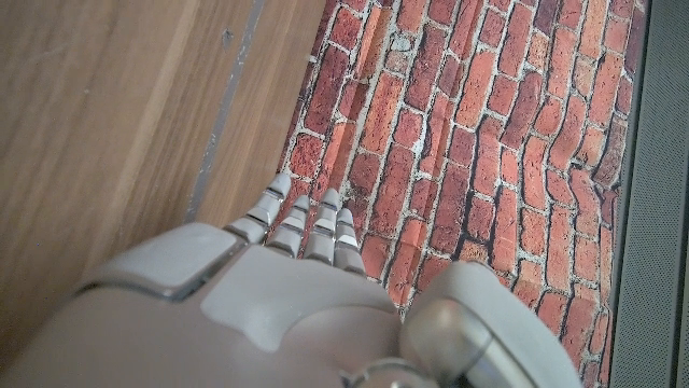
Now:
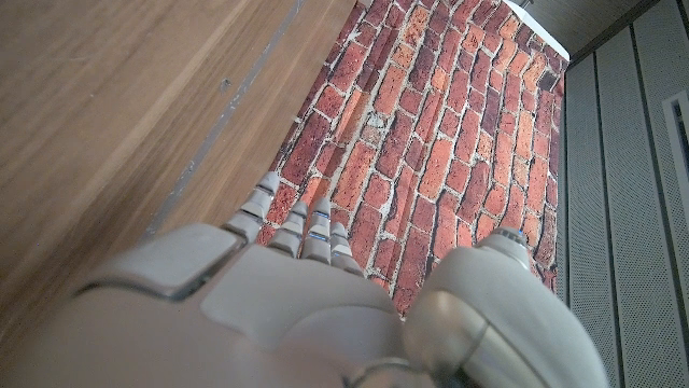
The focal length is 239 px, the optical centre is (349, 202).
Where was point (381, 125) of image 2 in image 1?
[408, 47]
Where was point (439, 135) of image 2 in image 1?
[479, 46]
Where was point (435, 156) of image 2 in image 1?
[474, 75]
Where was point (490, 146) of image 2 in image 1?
[545, 49]
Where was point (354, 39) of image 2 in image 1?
out of view
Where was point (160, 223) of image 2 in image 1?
[198, 202]
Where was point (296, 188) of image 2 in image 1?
[322, 137]
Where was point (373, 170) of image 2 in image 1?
[401, 105]
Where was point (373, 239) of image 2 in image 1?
[407, 181]
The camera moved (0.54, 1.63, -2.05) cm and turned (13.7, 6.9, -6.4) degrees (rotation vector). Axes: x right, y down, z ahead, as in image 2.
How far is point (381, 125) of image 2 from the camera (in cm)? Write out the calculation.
Match in image 1: (408, 47)
Lens distortion: small, but non-square pixels can throw off triangulation
Depth: about 65.9 cm
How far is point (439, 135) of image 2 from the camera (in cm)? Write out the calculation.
Match in image 1: (479, 46)
Lens distortion: small, but non-square pixels can throw off triangulation
Depth: about 71.0 cm
